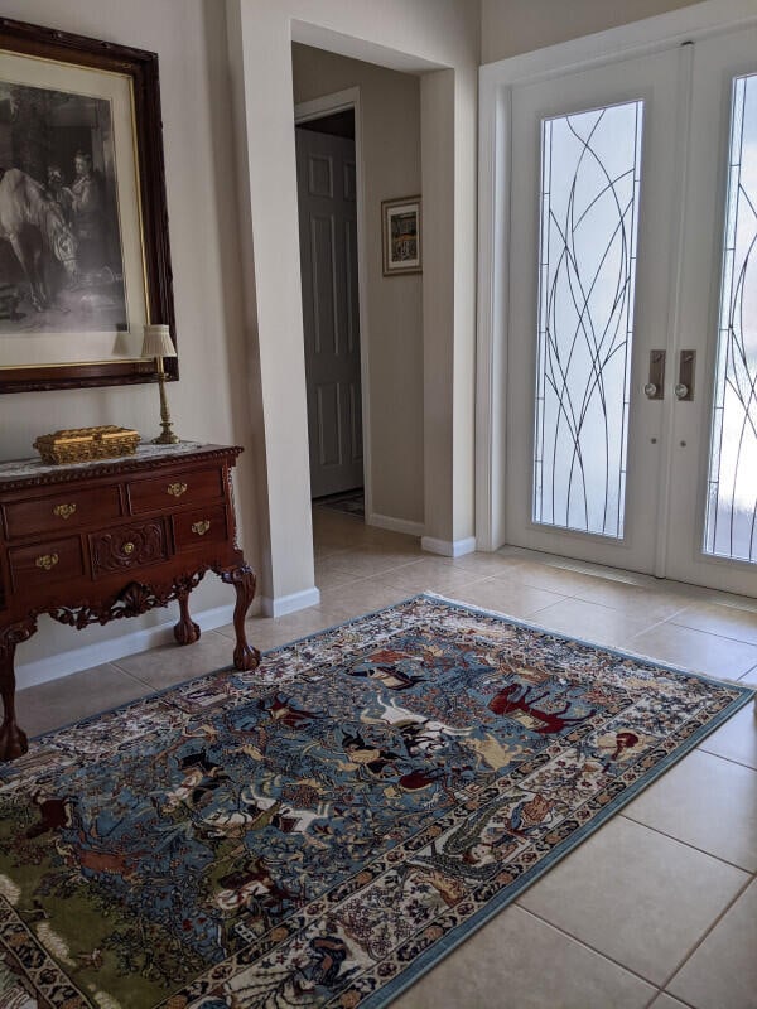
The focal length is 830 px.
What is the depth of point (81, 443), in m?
2.84
